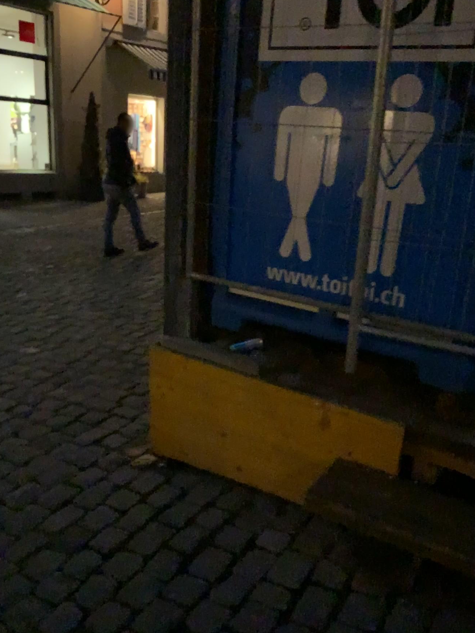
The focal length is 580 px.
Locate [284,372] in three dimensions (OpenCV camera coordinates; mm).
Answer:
(181, 214, 2240)

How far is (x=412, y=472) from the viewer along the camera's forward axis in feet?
6.48

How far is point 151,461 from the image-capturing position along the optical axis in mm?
2514

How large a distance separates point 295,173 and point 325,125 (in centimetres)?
20

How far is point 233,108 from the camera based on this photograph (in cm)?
216

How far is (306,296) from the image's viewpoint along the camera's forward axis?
2158 millimetres

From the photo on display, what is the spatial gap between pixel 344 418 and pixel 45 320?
10.2 feet

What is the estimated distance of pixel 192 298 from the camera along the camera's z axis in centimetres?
253

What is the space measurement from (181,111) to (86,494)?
1.53 metres

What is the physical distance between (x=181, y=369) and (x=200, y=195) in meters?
0.73

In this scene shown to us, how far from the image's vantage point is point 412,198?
1875mm

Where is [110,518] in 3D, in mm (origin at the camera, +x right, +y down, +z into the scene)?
(-468, 747, 2137)

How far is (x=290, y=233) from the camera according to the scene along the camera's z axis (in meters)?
2.14

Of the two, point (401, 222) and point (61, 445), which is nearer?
point (401, 222)

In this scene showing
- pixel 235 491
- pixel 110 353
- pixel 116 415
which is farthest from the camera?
pixel 110 353

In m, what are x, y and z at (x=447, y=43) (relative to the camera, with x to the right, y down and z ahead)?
(0.62, -0.80, 1.72)

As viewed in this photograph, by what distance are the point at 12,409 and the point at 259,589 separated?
5.85 feet

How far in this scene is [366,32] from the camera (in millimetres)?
1839

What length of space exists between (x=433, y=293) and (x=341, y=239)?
36cm

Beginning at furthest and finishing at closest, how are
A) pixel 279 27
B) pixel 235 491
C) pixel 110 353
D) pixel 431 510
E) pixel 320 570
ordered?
pixel 110 353
pixel 235 491
pixel 279 27
pixel 320 570
pixel 431 510

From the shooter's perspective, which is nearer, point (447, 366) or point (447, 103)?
point (447, 103)

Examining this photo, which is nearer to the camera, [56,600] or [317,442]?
[56,600]

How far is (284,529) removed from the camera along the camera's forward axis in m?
2.06
